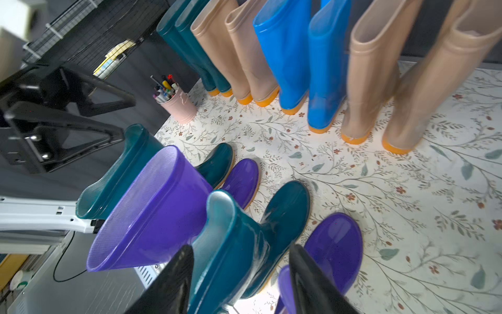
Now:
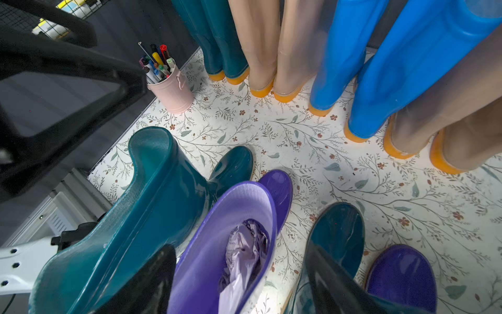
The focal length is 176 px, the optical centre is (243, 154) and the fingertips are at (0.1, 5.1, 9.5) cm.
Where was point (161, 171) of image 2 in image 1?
[135, 146]
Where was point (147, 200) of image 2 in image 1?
[128, 162]
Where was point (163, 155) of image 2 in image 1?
[136, 138]
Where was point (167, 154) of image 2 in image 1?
[138, 137]
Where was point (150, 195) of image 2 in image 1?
[129, 159]
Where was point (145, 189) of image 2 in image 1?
[126, 155]
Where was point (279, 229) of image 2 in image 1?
[245, 204]
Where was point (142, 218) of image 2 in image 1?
[125, 172]
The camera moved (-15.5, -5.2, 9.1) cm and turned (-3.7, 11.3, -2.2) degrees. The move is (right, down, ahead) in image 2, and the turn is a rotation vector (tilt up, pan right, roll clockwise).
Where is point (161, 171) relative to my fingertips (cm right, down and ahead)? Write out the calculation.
Same point in image 1: (135, 146)
Lens distortion: small
With the camera's turn undone = (135, 146) rotated by (3.7, -11.3, 2.2) degrees = (80, 127)
Disparity in x = 80 - 161 = -81 px
Pixels from centre = 80 - 243 = -163 px
Depth = (focal length · move right - pixels from centre · move ahead) / disparity = (176 · (-15.5) - (-163) · 9.1) / (-81) = (-2728 - (-1483.3)) / (-81) = -1244.7 / (-81) = 15.4 cm
Right of the camera = (x - centre x) · depth / focal length = (161 - 243) · 15.4 / 176 = -7.2 cm
Down from the camera = (y - centre y) · depth / focal length = (171 - 154) · 15.4 / 176 = 1.5 cm
From the fingertips = (right, down, depth) - fingertips = (-7.2, 1.5, 15.4) - (0.1, 5.1, 9.5) = (-7.3, -3.6, 5.9) cm
Between the fingers? no
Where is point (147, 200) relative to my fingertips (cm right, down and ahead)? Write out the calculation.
Same point in image 1: (128, 162)
Lens distortion: small
With the camera's turn undone = (128, 162) rotated by (3.7, -11.3, 2.2) degrees = (70, 145)
Disparity in x = 70 - 147 = -77 px
Pixels from centre = 70 - 243 = -173 px
Depth = (focal length · move right - pixels from centre · move ahead) / disparity = (176 · (-15.5) - (-173) · 9.1) / (-77) = (-2728 - (-1574.3)) / (-77) = -1153.7 / (-77) = 15.0 cm
Right of the camera ≈ -8.1 cm
Down from the camera ≈ 3.7 cm
From the fingertips = (right, down, depth) - fingertips = (-8.1, 3.7, 15.0) - (0.1, 5.1, 9.5) = (-8.2, -1.4, 5.5) cm
Between the fingers? no
